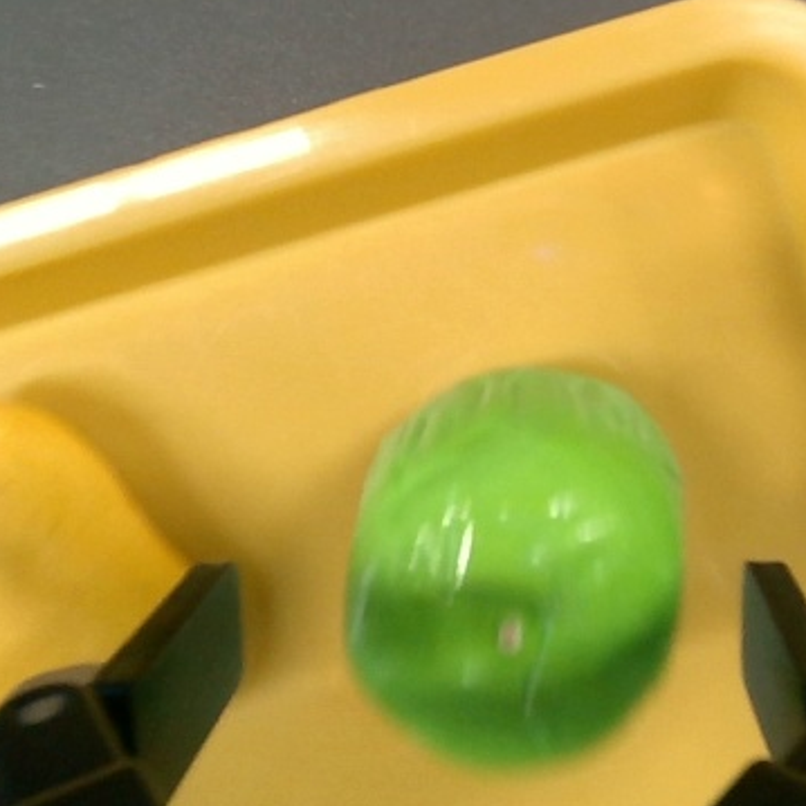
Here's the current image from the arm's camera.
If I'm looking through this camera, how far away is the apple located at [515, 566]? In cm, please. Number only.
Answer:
15.0
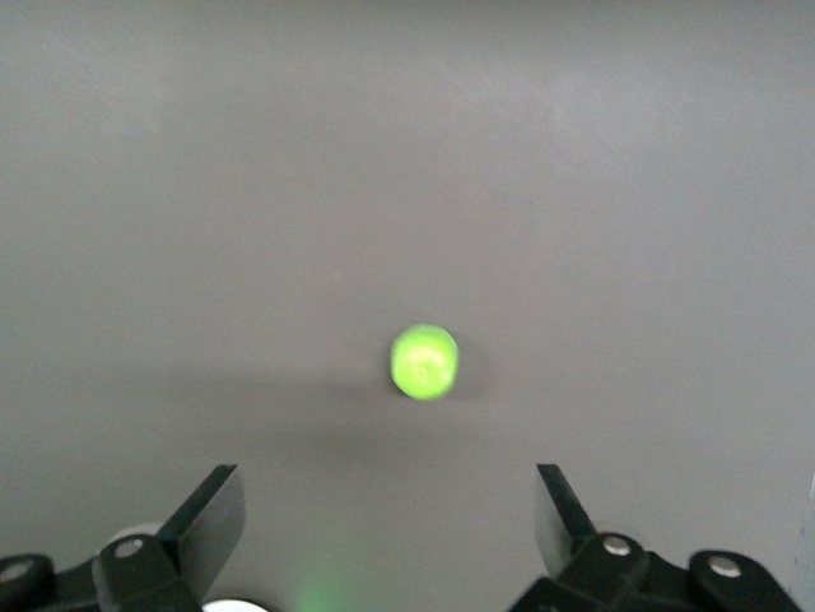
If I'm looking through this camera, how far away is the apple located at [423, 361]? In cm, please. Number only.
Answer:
48.5
